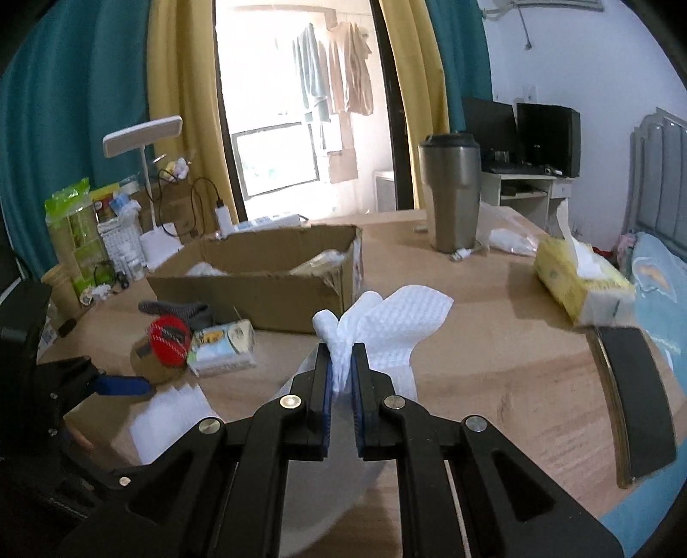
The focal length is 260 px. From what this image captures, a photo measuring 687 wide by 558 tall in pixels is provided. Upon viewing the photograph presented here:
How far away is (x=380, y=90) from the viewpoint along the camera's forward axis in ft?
4.423

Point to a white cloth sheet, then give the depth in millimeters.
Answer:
(386,326), 138 millimeters

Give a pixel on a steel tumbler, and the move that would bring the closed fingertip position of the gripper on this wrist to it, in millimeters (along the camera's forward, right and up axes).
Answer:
[452, 193], offset (177, 145, 149)

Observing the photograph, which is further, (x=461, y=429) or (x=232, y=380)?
(x=232, y=380)

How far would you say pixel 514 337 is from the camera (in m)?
0.200

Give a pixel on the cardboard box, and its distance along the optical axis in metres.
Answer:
(258,279), 0.222 metres

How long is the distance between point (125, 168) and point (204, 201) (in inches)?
12.62

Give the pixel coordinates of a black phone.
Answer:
(635,395)

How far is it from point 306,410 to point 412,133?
3.320 feet

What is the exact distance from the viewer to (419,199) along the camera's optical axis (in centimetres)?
96.3

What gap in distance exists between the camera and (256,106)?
1756 mm

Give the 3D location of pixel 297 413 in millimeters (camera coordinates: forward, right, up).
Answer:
(71, -12, -39)

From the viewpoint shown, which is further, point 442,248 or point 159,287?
point 442,248

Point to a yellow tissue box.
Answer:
(578, 282)

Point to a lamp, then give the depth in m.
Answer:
(141, 137), 0.309 m

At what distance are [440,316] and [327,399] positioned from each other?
0.319ft

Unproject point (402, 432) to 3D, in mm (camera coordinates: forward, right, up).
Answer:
(64, 18, -43)

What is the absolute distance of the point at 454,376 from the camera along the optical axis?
0.599 feet

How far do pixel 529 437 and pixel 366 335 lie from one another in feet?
0.454

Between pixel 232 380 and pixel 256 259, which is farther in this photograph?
pixel 256 259

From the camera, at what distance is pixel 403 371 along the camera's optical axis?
132mm

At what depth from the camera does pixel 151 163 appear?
489 mm

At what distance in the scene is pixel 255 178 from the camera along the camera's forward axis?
7.321 feet
